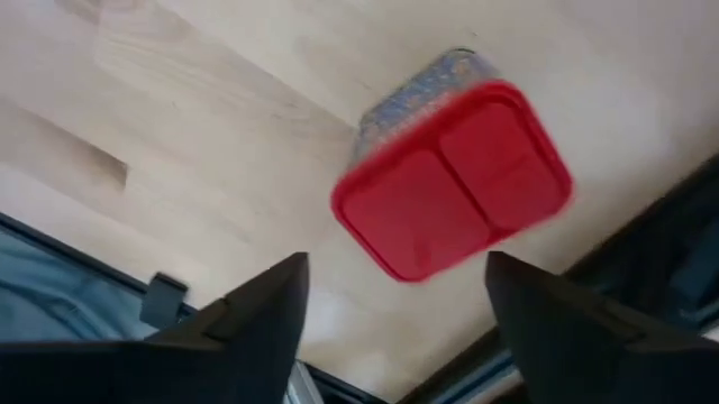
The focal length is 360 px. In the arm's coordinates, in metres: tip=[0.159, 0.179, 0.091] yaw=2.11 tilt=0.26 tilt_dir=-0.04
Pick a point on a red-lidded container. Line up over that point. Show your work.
Red-lidded container: at (454, 178)
Spot straight below the gripper: (408, 139)
Gap right in the image: about 0.015 m
Gap up in the image: about 0.023 m (measured parallel to the ground, though from here the point appears below the landing spot)
Image right, in the arm's axes = (cos(yaw), sin(yaw)) = (cos(2.11), sin(2.11)) = (-0.513, 0.858)
Image up, in the arm's axes = (-sin(yaw), cos(yaw)) = (-0.858, -0.513)
Move = gap right * image right + gap up * image up = 0.015 * (-0.513, 0.858) + 0.023 * (-0.858, -0.513) = (-0.027, 0.001) m
Target = tip + move = (0.159, 0.179) + (-0.027, 0.001) = (0.132, 0.180) m
Length of the move = sqrt((-0.027)^2 + 0.001^2) = 0.027 m
Lined up already (within 0.02 m)? 0.027 >= 0.02, so no
